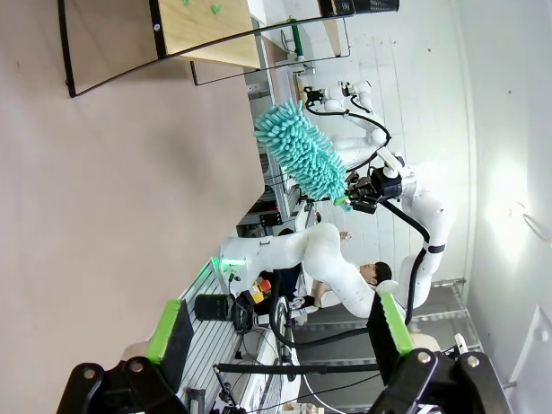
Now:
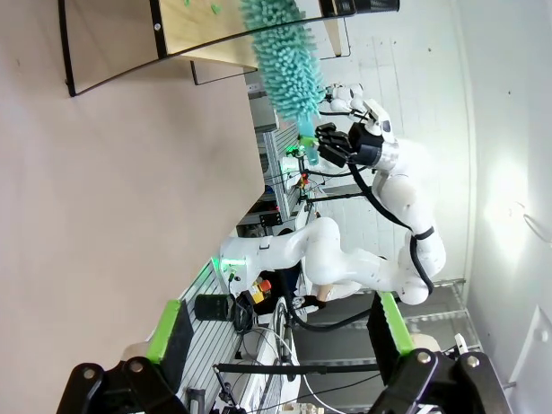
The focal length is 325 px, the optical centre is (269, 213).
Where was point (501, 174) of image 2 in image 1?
[501, 174]
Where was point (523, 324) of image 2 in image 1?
[523, 324]
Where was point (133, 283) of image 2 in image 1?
[133, 283]
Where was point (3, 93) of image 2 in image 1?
[3, 94]
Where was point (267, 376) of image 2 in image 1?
[267, 376]
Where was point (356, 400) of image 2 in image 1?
[356, 400]
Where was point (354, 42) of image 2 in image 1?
[354, 42]
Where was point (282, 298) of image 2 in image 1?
[282, 298]
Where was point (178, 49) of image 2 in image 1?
[177, 50]
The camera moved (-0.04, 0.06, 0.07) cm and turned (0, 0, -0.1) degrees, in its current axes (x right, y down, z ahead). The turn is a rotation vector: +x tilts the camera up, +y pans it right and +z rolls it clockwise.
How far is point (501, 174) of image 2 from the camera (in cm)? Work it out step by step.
In image 1: (501, 174)
Lens distortion: too large to triangulate
Estimated depth ≈ 235.0 cm
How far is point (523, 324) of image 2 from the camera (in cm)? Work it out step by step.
In image 1: (523, 324)
Lens distortion: too large to triangulate
Estimated depth ≈ 196.7 cm
